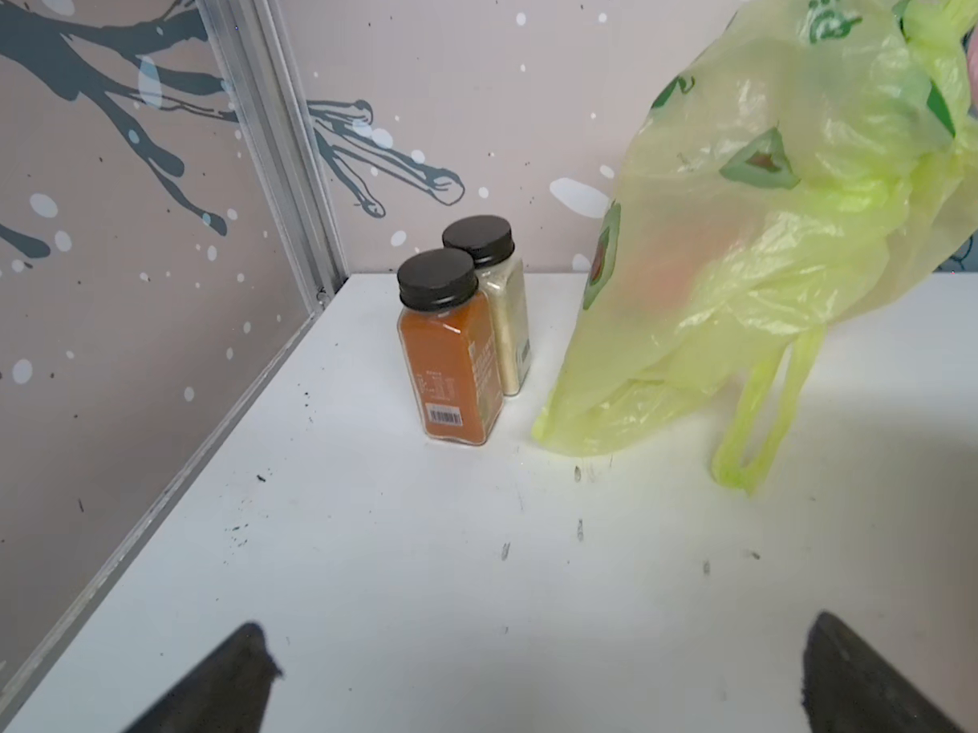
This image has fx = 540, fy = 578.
- shift to point the gripper at the tied yellow-green bag near (786, 216): Right 111 mm, then up 26 mm
